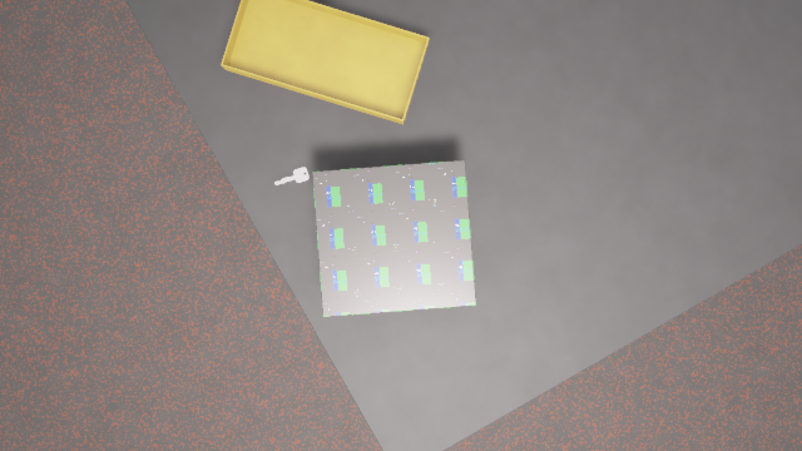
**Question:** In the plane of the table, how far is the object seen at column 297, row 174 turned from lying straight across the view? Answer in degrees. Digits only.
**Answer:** 18

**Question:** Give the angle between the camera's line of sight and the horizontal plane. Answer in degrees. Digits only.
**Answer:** 89

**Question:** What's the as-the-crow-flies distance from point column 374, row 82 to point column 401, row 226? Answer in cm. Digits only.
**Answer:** 23.1

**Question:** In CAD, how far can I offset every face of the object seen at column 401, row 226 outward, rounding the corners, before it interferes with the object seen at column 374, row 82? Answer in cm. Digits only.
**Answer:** 6.9

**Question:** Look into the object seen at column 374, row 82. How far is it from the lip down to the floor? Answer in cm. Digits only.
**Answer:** 2.0

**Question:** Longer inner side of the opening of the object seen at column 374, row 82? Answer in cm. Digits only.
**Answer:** 27.3

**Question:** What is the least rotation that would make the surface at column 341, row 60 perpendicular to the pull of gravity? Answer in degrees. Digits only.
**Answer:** 0

